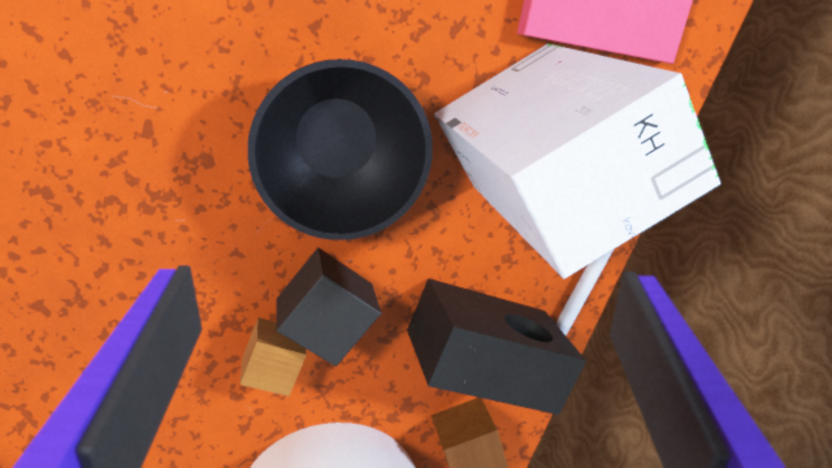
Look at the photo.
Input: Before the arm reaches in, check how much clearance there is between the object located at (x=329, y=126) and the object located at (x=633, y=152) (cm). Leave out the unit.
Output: 1
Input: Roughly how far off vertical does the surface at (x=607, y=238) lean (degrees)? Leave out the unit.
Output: 90
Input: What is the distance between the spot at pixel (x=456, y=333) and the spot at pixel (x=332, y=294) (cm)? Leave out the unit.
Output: 6
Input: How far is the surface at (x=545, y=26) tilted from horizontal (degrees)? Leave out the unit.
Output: 0
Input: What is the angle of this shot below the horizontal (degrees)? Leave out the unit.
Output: 66
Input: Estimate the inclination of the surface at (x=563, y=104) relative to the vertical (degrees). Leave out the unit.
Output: 0
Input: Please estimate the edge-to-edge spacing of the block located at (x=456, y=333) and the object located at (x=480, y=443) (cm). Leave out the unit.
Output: 3
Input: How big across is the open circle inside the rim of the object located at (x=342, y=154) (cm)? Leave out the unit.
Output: 8
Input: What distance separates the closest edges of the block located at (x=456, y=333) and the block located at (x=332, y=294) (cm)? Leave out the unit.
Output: 3
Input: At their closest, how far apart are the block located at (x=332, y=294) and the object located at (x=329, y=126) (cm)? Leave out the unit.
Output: 2
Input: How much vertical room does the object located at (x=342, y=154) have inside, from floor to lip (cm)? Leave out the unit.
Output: 3
